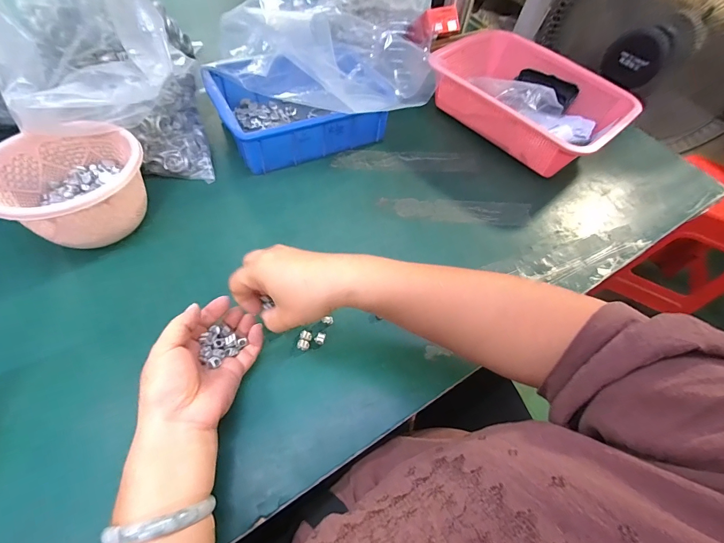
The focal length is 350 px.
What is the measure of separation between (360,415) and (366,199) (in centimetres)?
28.7

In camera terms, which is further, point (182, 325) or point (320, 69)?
point (320, 69)

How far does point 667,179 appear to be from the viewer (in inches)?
22.50

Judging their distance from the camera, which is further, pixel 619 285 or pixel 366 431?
pixel 619 285

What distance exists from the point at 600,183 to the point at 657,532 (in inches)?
21.71

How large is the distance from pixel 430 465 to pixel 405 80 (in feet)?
1.90

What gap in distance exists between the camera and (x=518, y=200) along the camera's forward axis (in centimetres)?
52.0

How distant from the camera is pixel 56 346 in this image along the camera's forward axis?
1.124 ft

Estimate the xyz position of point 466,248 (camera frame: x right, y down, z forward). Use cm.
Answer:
(14.0, -3.1, 46.6)

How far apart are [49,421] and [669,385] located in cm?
47.1

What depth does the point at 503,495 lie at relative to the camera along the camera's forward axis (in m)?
0.19

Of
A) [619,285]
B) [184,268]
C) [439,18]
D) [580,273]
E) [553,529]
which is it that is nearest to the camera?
[553,529]

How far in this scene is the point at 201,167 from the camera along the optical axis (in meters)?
0.48

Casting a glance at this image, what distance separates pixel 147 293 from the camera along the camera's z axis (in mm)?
383

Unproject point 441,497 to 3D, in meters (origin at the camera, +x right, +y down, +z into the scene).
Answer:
(0.048, 0.138, 0.211)

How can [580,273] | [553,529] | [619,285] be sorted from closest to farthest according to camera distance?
1. [553,529]
2. [580,273]
3. [619,285]

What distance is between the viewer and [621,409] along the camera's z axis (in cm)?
21.2

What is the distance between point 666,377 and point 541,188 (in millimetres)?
397

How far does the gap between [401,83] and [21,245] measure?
0.58 m

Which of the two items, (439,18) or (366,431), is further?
(439,18)

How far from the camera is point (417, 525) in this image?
200 millimetres

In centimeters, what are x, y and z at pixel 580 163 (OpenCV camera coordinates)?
(36.5, -18.0, 57.9)

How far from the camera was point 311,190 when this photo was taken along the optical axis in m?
0.48
